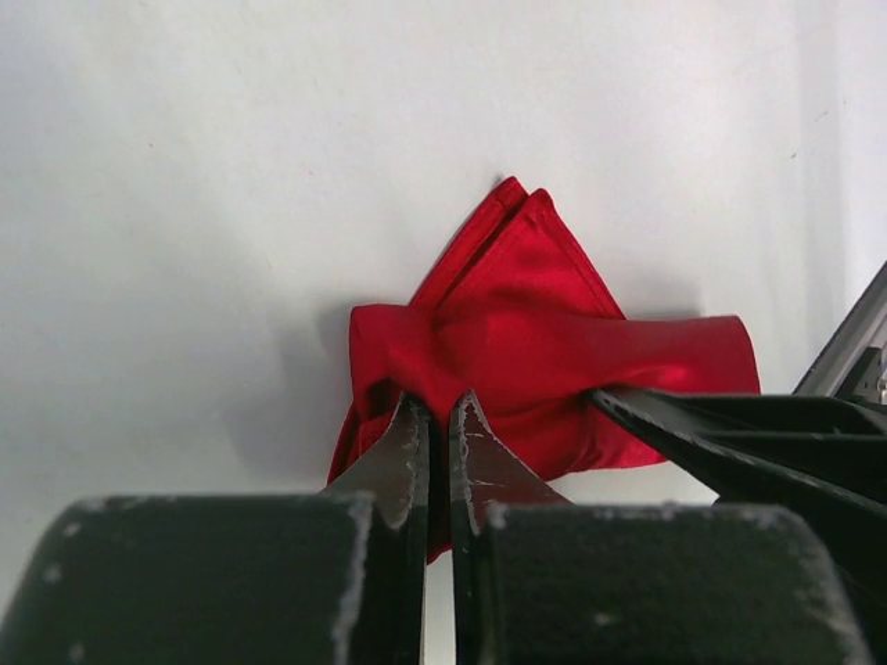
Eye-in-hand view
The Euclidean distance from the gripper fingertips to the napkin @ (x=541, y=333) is 0.046 m.
